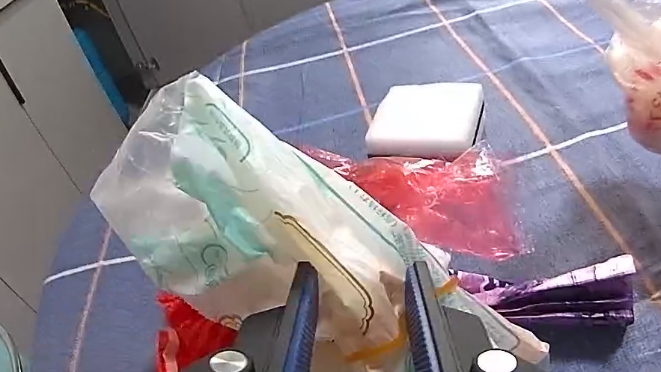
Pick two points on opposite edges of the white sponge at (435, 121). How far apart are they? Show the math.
Real span ~ 6.0 cm
Edges: (371, 121), (483, 121)
Apparent span = 483 - 371 = 112 px
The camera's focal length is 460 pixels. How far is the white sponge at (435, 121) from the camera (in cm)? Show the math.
Depth = focal length * real span / apparent span = 460 * 6.0 / 112 = 24.6 cm
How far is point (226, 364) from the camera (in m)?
0.074
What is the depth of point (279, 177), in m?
0.120
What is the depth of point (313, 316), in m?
0.102
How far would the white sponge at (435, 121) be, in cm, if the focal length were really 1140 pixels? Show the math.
Depth = focal length * real span / apparent span = 1140 * 6.0 / 112 = 61.1 cm
